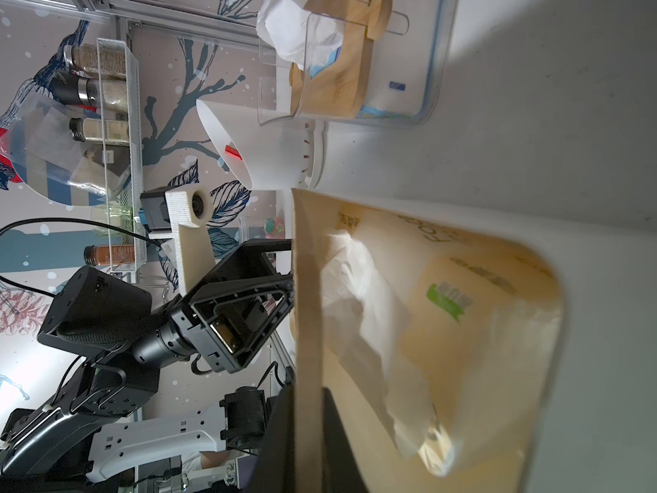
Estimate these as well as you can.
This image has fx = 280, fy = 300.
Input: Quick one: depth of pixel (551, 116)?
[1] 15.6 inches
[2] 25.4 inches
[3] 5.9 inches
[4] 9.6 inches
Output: 3
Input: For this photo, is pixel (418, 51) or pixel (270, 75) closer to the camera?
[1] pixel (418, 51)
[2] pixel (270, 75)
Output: 1
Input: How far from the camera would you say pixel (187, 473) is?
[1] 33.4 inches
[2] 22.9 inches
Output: 1
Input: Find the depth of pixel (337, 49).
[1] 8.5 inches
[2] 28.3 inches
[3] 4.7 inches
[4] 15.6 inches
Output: 1
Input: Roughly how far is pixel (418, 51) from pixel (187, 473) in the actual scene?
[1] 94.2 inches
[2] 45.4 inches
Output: 2
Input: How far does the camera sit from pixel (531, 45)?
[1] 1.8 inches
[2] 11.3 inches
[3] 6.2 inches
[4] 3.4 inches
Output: 3
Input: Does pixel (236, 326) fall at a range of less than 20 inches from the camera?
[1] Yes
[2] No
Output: 1
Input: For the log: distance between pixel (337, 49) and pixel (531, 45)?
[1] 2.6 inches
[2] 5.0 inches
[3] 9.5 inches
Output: 2
